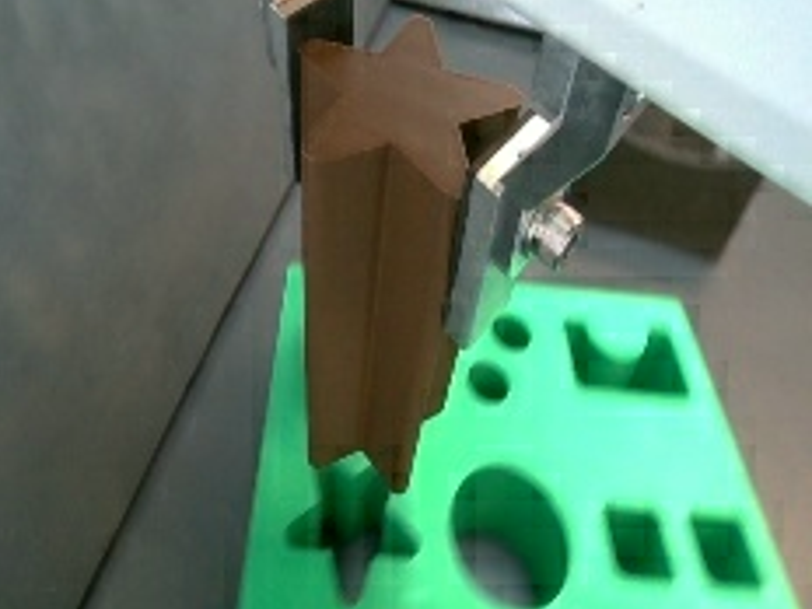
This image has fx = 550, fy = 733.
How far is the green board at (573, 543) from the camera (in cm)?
24.1
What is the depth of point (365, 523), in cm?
27.5
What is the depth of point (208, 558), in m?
0.278
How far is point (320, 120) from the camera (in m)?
0.128
